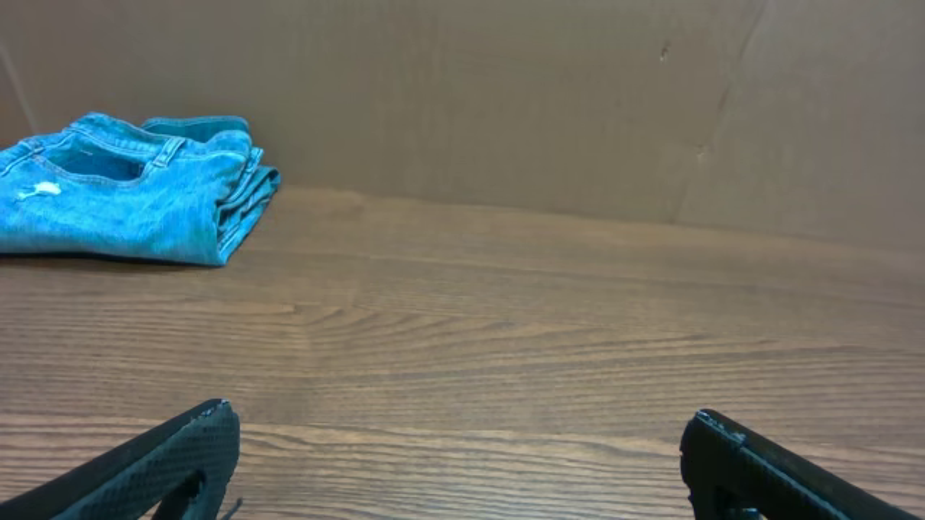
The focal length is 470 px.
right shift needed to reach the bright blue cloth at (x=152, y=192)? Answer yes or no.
No
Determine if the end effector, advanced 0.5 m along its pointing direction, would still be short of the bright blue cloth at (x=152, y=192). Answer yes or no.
No
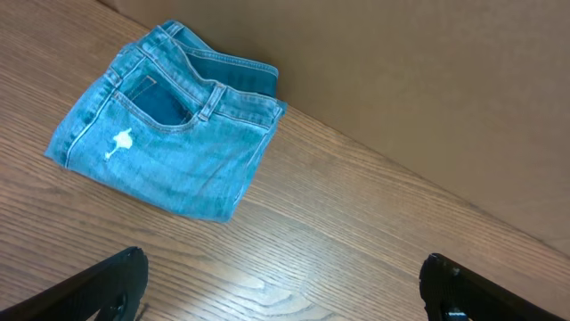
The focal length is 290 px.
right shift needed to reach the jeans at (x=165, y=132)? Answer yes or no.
No
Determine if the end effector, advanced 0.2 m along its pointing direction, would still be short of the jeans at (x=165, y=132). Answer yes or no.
Yes
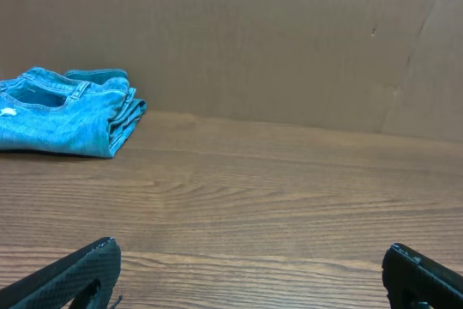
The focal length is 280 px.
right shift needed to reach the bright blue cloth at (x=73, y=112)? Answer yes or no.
No
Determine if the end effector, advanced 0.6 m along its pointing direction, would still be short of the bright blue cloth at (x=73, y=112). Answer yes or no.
No
